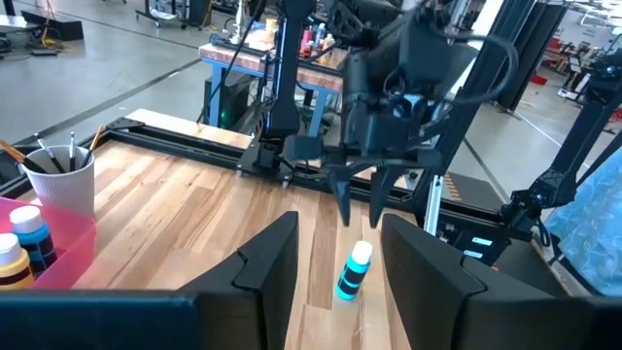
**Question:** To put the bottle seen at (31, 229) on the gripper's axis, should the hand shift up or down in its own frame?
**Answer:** Down.

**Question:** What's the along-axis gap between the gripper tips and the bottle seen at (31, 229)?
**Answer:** About 23 centimeters.

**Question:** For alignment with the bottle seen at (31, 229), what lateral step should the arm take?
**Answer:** 35 centimeters to the left.

